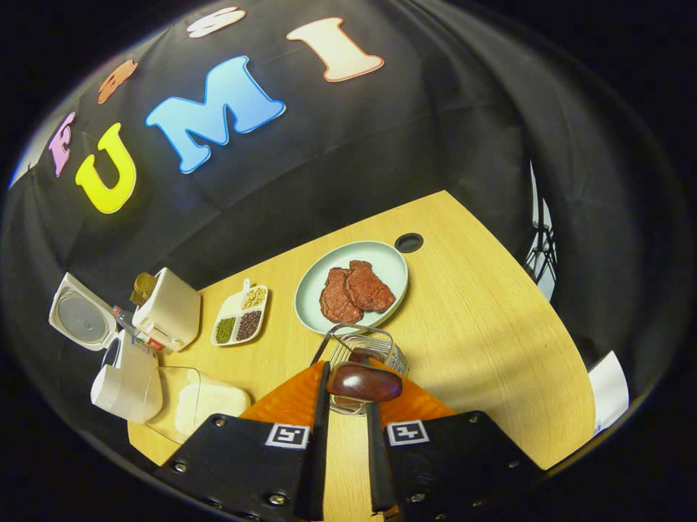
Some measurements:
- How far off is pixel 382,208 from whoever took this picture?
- Estimated at 62.0 centimeters.
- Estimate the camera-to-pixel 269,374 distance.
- Around 31.7 centimeters.
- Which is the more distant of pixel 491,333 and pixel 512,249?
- The farther one is pixel 512,249.
